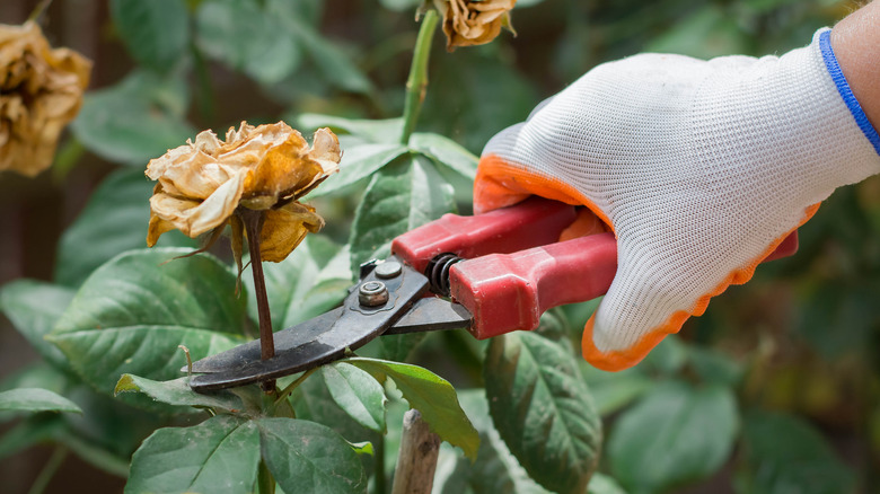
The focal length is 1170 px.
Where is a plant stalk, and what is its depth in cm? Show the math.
Location: (258, 284)
Edge pixels: (247, 208), (272, 390)
Size in the image = √((272 − 247)² + (390 − 208)²) = 184 px
Actual size ≈ 5.7 cm
Distance from the camera = focal length × actual size / size in the image = 1170 × 5.7 / 184 = 36.2 cm
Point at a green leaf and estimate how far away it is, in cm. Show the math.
Location: (150, 318)
Edge pixels: (60, 347), (234, 289)
Size in the image = √((234 − 60)² + (347 − 289)²) = 183 px
Actual size ≈ 6.6 cm
Distance from the camera = focal length × actual size / size in the image = 1170 × 6.6 / 183 = 42.2 cm
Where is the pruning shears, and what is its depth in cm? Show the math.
Location: (445, 288)
Edge pixels: (183, 369), (792, 238)
Size in the image = √((792 − 183)² + (369 − 238)²) = 623 px
Actual size ≈ 20.4 cm
Distance from the camera = focal length × actual size / size in the image = 1170 × 20.4 / 623 = 38.3 cm
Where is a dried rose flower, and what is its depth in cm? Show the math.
Location: (243, 185)
Edge pixels: (150, 199), (337, 169)
Size in the image = √((337 − 150)² + (199 − 169)²) = 189 px
Actual size ≈ 5.5 cm
Distance from the camera = focal length × actual size / size in the image = 1170 × 5.5 / 189 = 34.0 cm
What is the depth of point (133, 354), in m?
0.41
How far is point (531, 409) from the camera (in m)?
0.44
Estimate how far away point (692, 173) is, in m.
0.40
